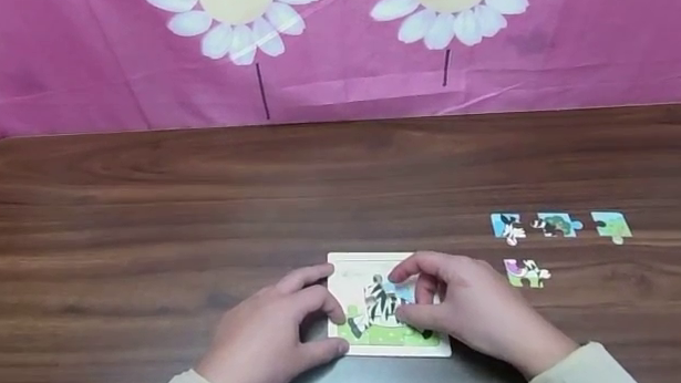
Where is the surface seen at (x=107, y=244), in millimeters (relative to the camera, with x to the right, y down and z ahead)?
(-260, 66, 567)

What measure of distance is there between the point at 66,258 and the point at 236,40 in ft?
1.074

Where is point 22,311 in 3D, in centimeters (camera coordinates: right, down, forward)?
(-32.7, 13.7, 52.4)

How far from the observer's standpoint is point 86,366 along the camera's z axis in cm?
49.3

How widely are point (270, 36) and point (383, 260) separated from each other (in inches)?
11.63

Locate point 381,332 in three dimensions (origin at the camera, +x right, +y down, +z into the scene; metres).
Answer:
(0.035, 0.142, 0.510)

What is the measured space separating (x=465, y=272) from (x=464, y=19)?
30.8cm

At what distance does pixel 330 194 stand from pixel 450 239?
13.9cm

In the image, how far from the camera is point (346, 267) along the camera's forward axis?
556 mm

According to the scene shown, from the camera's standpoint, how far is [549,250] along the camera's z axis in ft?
1.845

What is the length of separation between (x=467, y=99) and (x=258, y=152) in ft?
0.916

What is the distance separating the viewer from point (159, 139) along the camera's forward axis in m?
0.679

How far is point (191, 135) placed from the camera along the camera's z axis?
2.238 feet

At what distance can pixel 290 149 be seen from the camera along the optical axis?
0.643 meters

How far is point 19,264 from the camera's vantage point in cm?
55.5

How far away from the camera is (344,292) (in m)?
0.533

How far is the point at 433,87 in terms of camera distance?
2.119 feet

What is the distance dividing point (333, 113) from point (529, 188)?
0.825 feet
